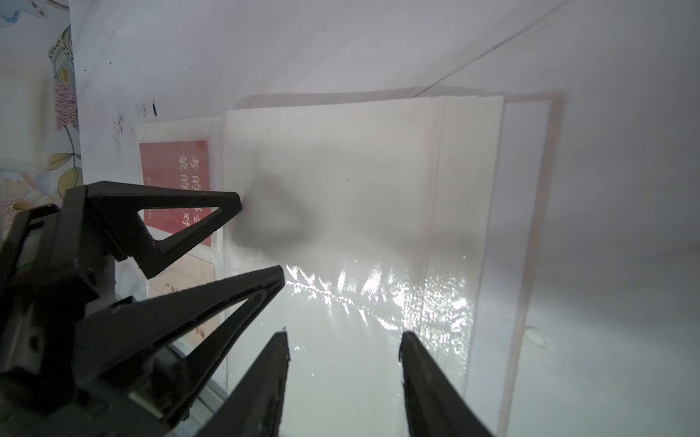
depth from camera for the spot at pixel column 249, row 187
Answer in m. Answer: 0.204
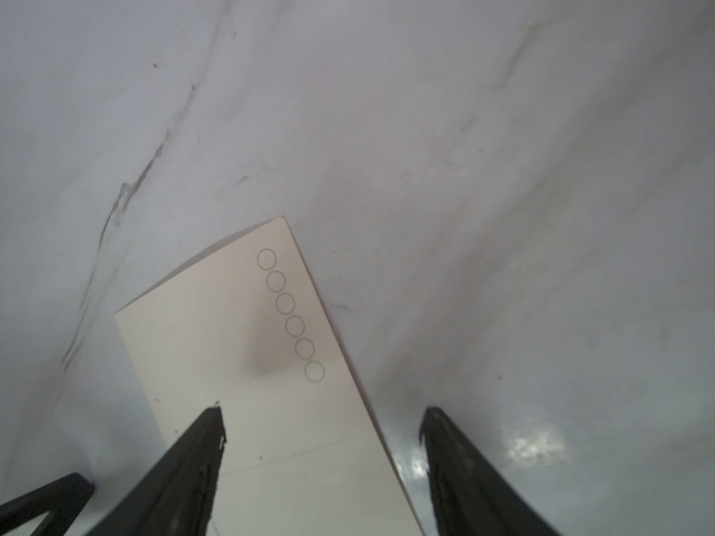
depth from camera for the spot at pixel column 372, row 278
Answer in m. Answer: 0.102
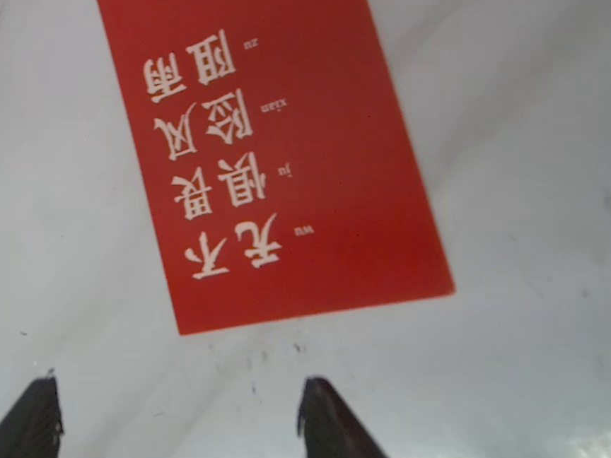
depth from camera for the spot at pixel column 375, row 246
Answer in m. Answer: 0.165
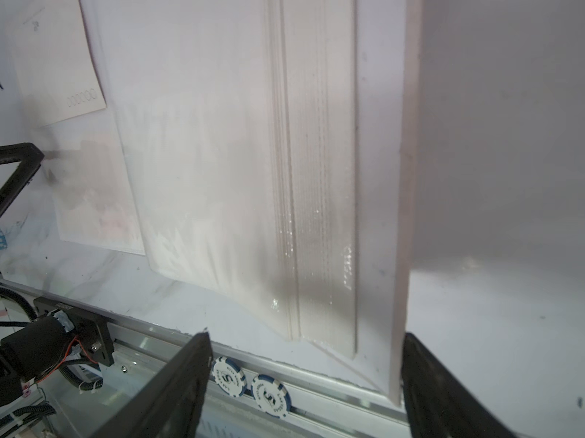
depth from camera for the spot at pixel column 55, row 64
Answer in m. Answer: 0.225
